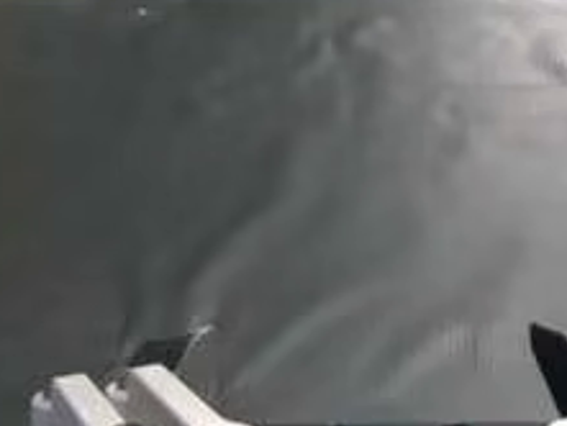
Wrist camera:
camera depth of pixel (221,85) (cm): 47.3
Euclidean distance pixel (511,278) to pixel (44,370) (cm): 17.7
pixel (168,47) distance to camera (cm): 51.7
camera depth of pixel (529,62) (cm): 45.1
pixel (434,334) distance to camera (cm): 30.7
